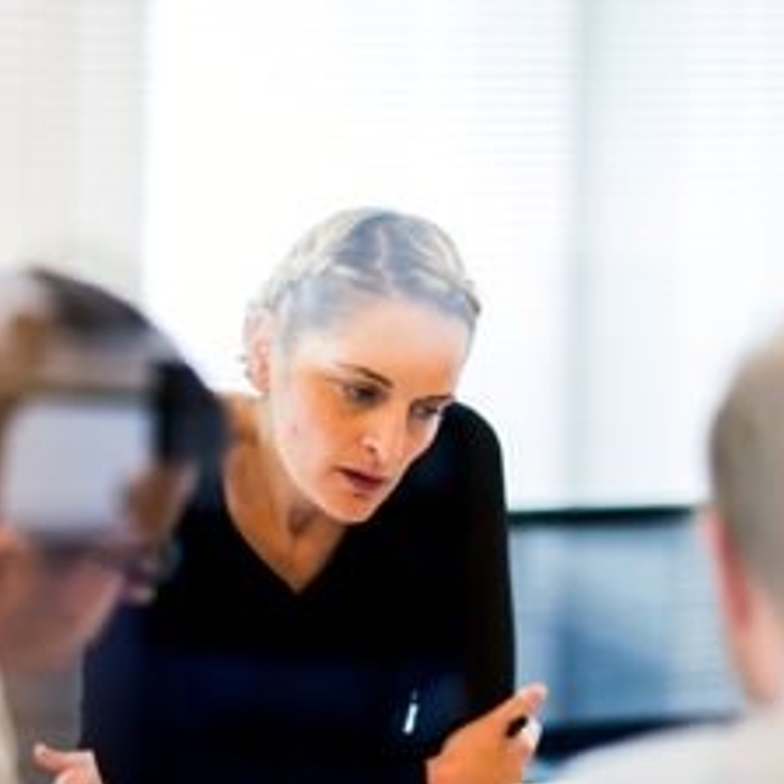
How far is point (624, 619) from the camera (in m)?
2.710
